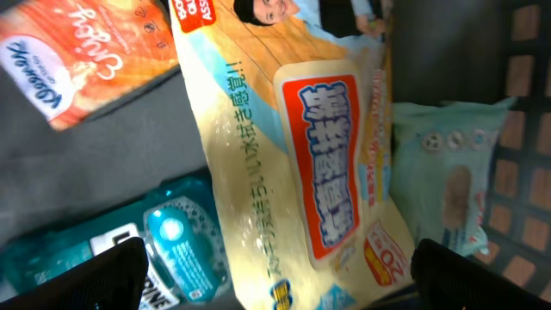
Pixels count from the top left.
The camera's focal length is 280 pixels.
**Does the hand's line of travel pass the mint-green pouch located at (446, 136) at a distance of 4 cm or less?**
no

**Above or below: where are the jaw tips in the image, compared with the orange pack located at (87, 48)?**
below

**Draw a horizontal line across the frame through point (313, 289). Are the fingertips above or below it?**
above

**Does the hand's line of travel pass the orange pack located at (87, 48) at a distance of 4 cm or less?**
no

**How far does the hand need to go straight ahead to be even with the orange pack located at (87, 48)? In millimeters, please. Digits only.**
63

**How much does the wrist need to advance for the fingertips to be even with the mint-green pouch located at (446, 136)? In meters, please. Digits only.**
0.090

